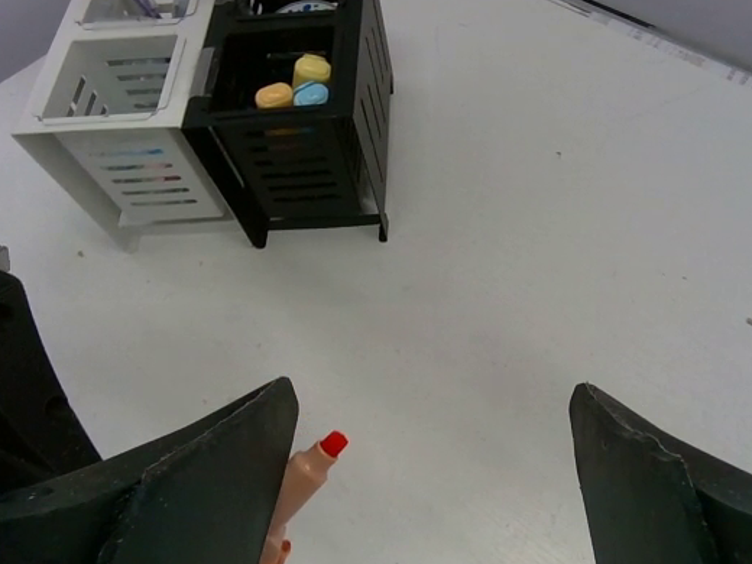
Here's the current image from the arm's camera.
To line the gripper up with the blue highlighter, it needs to move 84 mm left.
With respect to the gripper tips, the lateral displacement of the black container at (297,167) is 105 mm left.
Measured left/right from the fingertips, the white container at (100,123) sits 217 mm left.
